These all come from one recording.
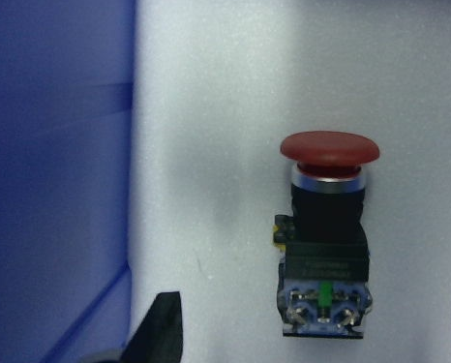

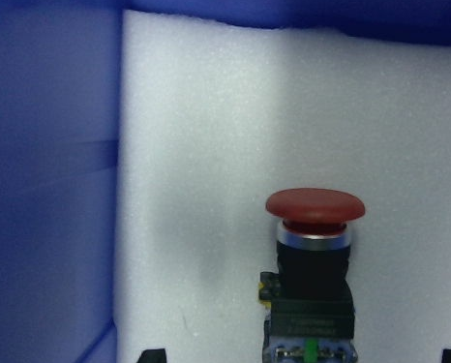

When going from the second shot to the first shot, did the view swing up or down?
down
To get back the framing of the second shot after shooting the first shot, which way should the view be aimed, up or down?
up
